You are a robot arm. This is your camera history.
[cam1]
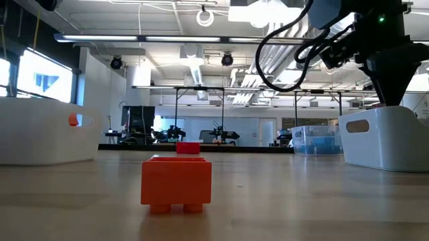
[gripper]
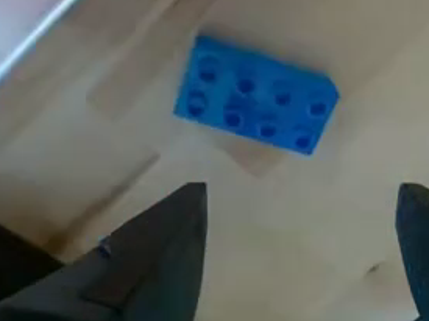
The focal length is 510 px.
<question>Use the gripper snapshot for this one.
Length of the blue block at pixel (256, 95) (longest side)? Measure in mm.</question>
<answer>64</answer>
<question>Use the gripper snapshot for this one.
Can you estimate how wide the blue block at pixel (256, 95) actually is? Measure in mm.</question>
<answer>35</answer>
